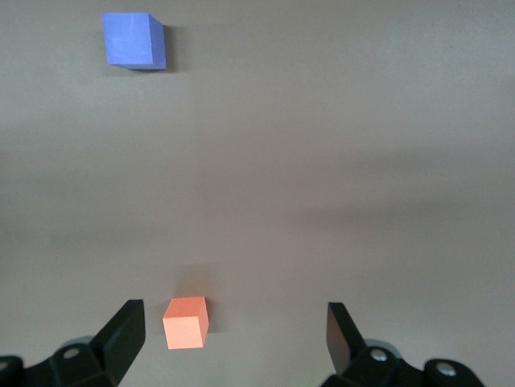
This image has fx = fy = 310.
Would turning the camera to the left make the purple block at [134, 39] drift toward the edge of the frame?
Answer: No
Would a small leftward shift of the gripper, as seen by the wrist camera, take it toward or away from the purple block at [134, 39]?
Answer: Toward
